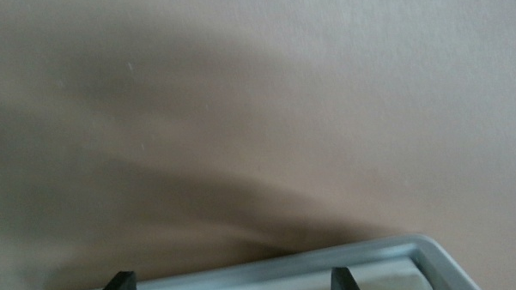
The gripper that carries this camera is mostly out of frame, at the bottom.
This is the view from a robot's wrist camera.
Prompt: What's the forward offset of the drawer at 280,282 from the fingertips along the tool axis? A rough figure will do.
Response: about 3 cm

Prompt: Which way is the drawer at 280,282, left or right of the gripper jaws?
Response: right

